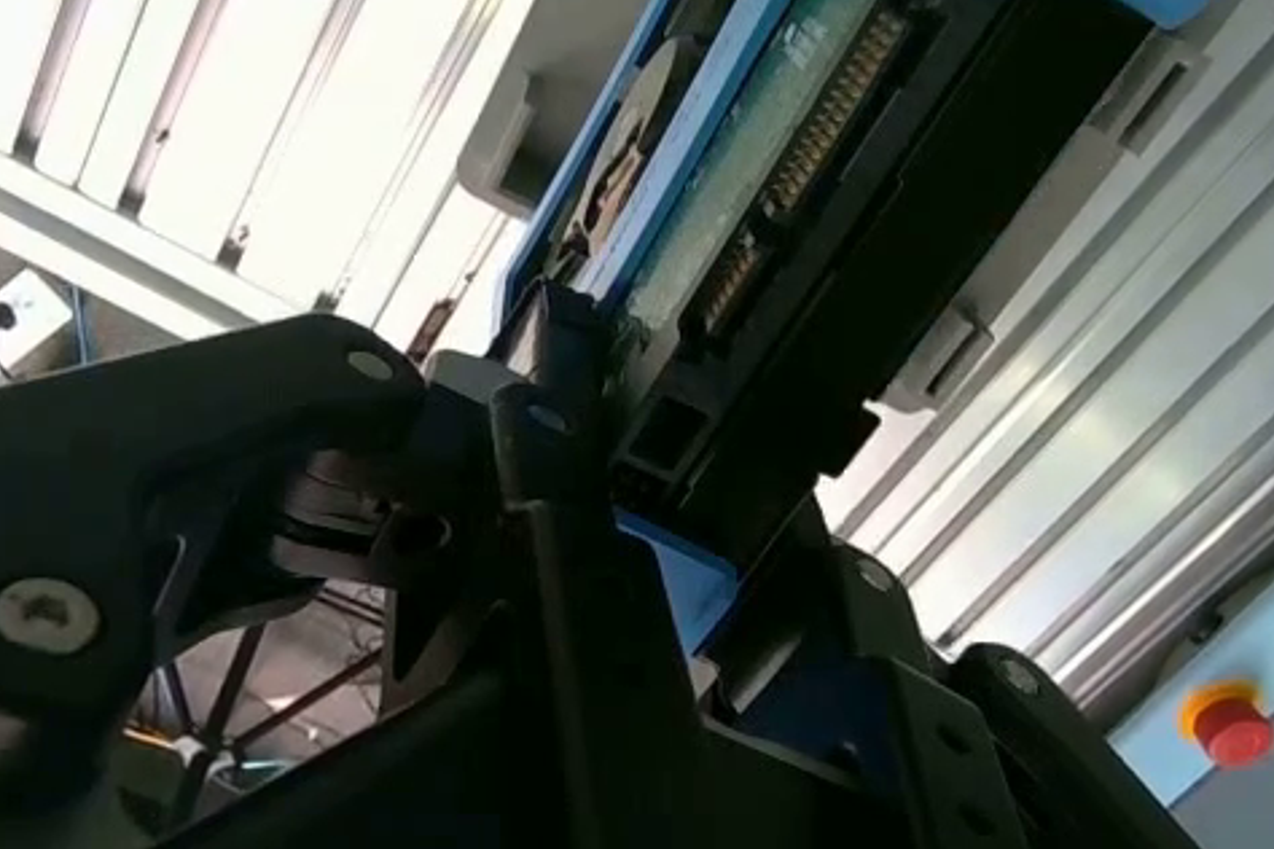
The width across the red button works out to 3.1 cm.
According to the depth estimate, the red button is 45.2 cm from the camera.
